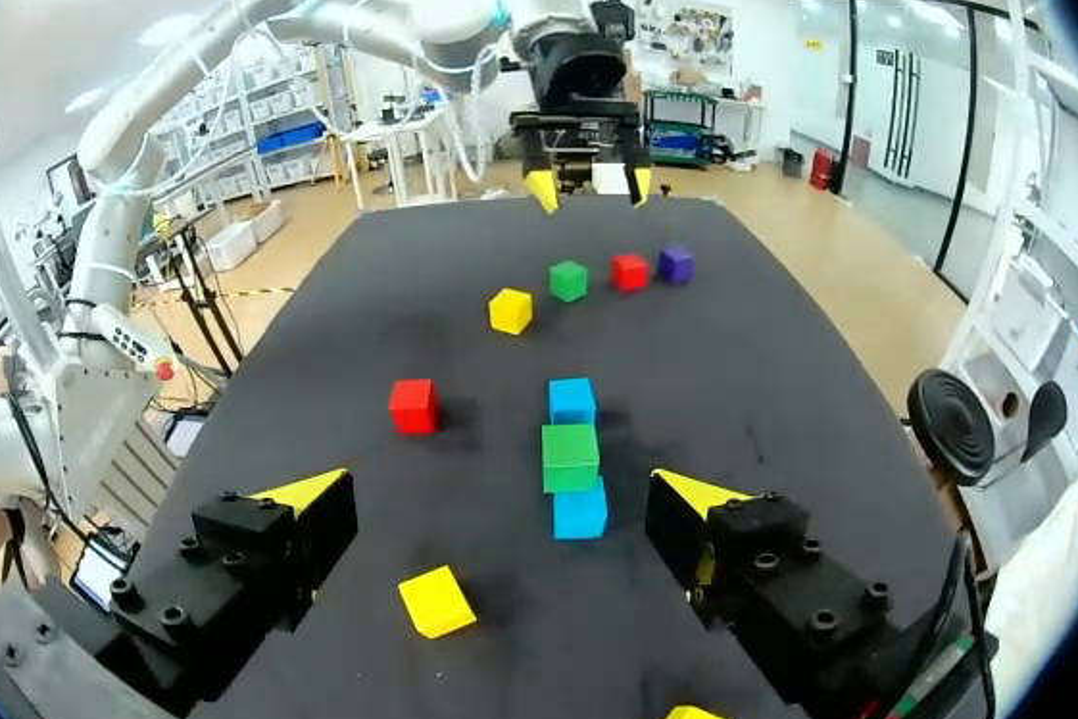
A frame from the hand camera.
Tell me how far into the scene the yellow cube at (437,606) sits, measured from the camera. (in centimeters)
17.1 cm

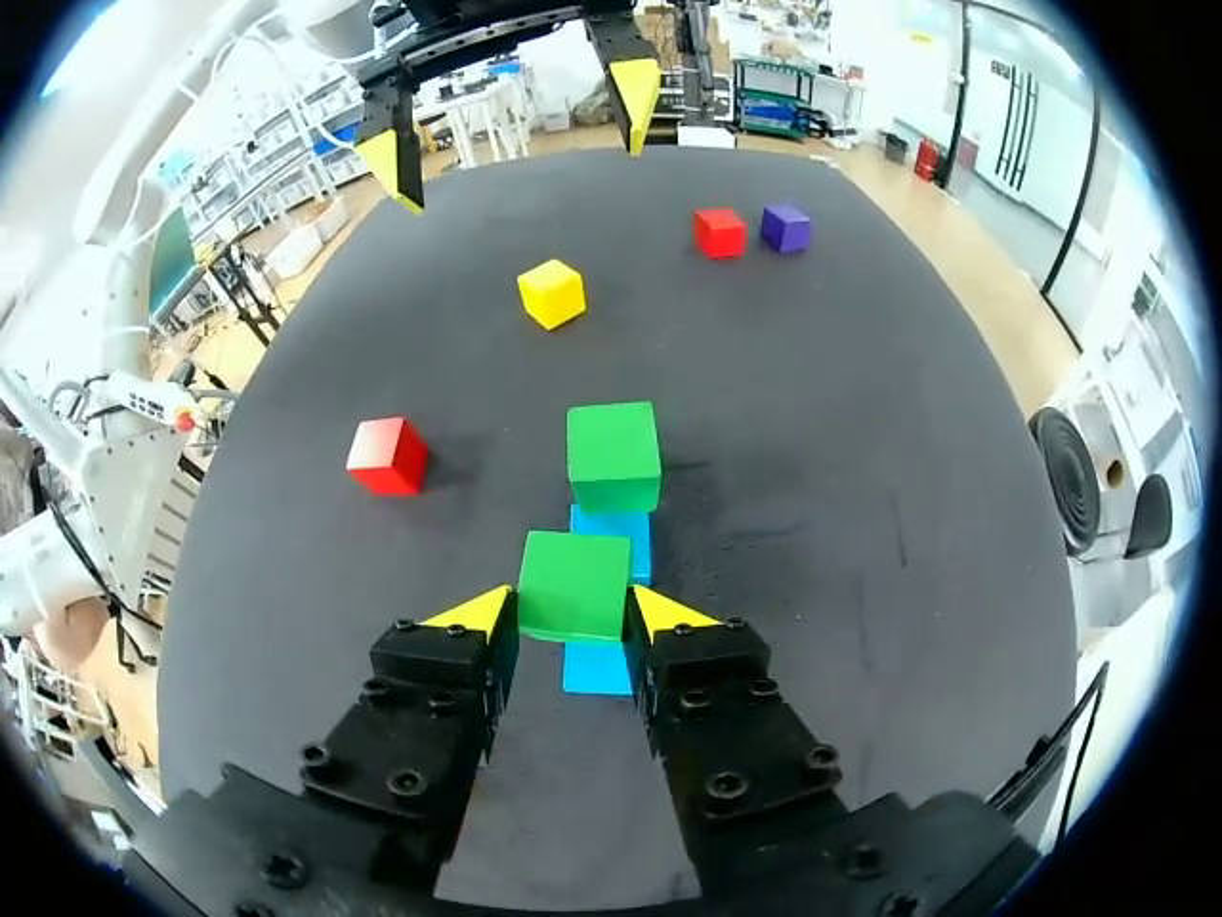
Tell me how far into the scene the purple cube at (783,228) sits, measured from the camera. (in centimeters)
26.1 cm

